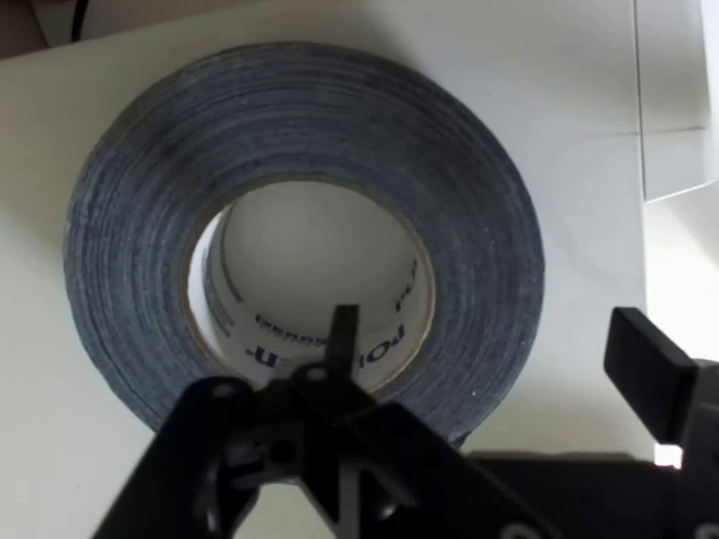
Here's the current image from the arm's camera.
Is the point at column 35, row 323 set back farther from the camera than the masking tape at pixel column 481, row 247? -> yes
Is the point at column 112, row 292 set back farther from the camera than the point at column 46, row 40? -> no
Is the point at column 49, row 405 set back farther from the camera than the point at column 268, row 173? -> yes
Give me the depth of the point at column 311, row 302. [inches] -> Estimated at 9.5 inches.
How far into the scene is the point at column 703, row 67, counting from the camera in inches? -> Close to 8.0 inches.
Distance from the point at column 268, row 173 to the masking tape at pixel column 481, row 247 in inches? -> It's about 2.9 inches.
